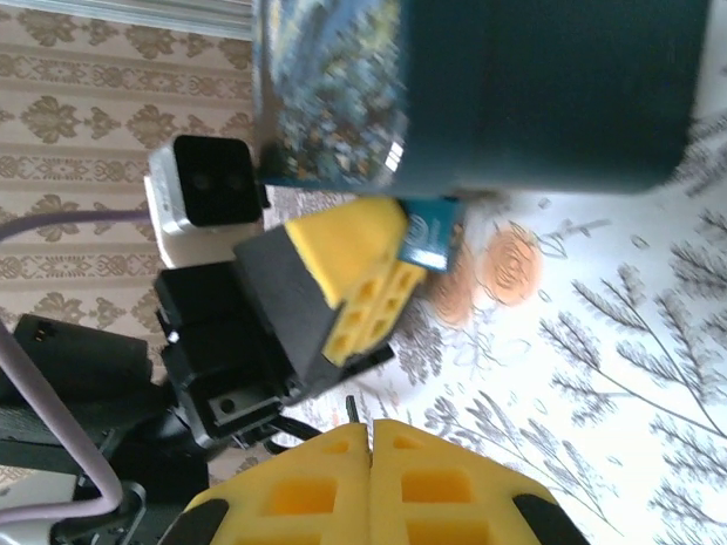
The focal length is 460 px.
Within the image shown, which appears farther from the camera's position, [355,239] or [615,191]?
[355,239]

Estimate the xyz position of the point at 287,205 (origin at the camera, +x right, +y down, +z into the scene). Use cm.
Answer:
(-8.5, -7.5, 51.7)

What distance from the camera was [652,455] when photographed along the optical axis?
0.378ft

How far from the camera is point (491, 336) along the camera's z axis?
0.176 m

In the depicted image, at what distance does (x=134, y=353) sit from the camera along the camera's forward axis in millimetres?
226

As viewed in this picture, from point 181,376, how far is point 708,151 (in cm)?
17.2

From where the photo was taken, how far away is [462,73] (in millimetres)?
78

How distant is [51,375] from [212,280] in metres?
0.085

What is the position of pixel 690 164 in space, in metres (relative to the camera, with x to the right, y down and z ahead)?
(0.075, -0.025, 0.104)

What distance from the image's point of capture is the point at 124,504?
23.6cm

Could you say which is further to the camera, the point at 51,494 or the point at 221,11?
the point at 221,11

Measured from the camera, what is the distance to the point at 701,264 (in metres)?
0.102

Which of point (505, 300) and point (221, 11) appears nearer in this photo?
point (505, 300)

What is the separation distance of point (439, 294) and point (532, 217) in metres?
0.069

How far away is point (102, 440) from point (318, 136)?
18.5 cm

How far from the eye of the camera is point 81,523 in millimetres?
237

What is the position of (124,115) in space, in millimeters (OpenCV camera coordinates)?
(-363, -239, 688)

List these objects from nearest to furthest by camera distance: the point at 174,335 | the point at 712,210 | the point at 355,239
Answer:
the point at 712,210, the point at 355,239, the point at 174,335

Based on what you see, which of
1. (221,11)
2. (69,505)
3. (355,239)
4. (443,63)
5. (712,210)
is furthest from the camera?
(221,11)

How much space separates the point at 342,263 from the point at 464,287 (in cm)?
6.6

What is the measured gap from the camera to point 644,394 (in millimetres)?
117

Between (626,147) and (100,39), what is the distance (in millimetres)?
801

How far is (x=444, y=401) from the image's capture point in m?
0.210
